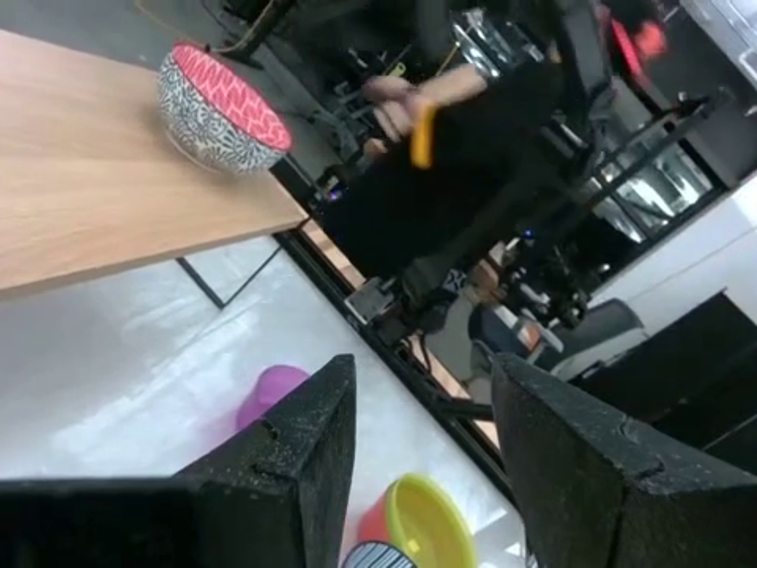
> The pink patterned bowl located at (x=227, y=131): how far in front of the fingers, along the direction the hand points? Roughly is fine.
Approximately 0.32 meters
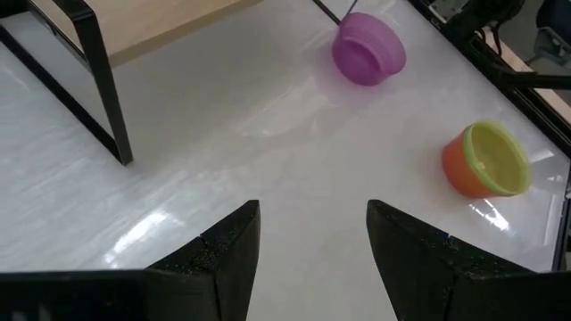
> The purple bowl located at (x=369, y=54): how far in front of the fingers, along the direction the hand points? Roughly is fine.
Approximately 0.42 meters
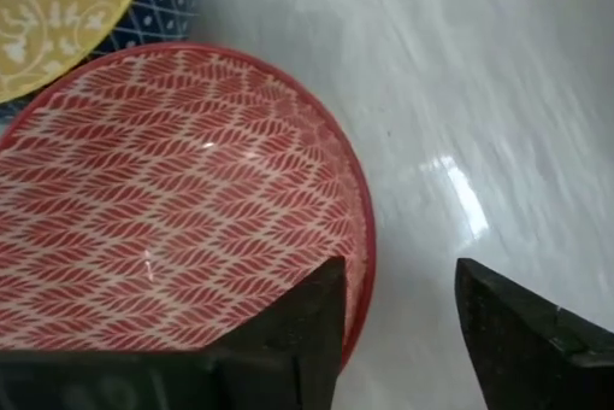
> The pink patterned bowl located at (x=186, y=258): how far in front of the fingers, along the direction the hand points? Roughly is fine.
Approximately 0.04 meters
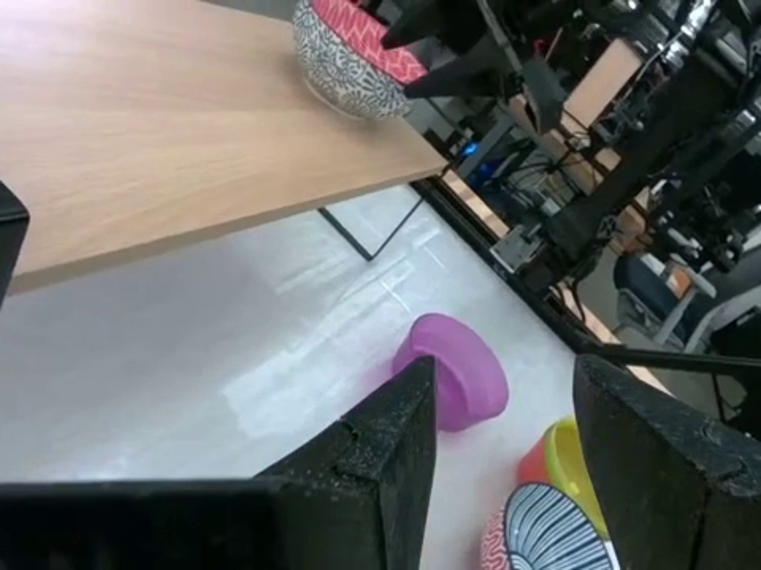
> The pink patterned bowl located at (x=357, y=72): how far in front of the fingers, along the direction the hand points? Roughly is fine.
Approximately 0.32 meters
